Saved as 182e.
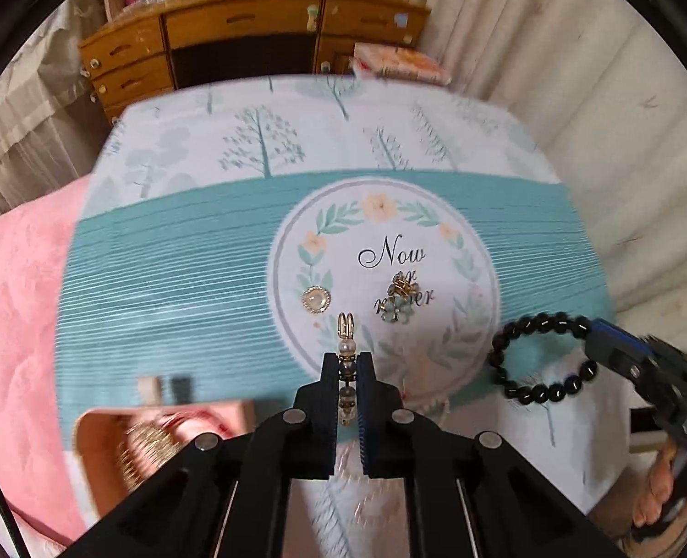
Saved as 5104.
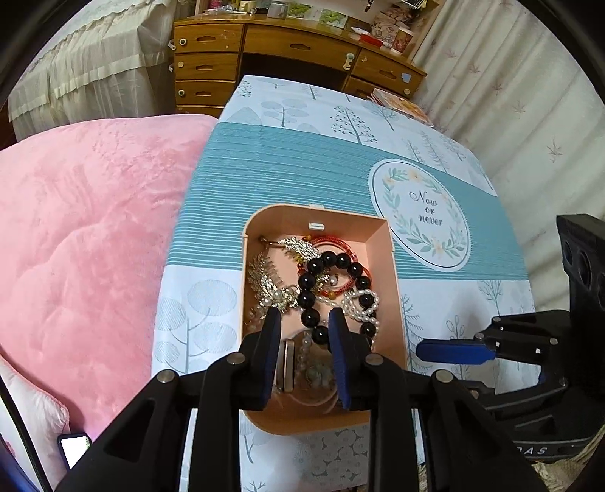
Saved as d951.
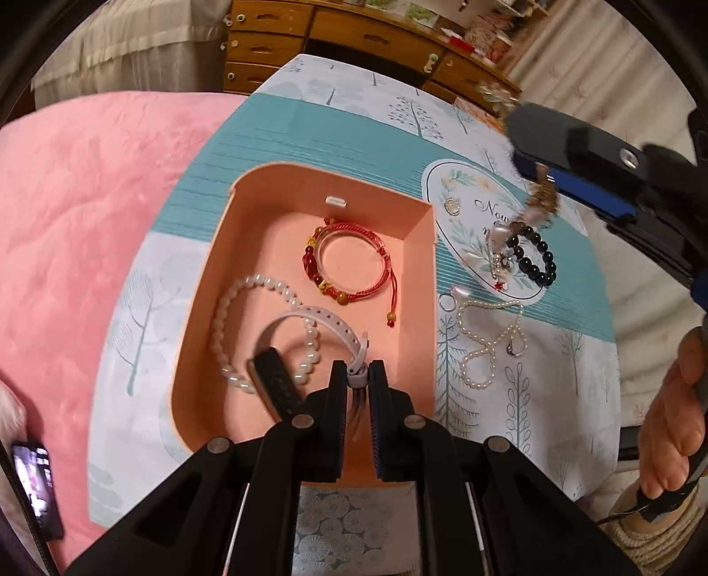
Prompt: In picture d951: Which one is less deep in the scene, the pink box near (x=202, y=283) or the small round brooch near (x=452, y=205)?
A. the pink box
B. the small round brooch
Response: A

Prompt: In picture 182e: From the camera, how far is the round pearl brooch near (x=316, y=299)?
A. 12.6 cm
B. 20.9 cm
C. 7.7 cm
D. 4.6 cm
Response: B

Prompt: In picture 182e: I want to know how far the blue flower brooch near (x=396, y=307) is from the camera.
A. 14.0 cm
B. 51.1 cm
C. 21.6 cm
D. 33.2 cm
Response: C

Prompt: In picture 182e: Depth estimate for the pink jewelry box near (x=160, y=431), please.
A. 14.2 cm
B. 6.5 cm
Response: A

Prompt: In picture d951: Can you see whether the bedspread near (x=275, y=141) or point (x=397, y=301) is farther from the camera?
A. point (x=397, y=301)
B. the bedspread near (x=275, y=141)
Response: B

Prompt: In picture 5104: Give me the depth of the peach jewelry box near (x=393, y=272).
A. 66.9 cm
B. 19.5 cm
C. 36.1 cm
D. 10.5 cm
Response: B

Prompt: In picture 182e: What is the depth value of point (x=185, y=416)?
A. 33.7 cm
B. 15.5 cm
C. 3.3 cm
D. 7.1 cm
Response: B

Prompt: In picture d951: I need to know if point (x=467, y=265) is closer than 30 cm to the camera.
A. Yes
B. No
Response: A

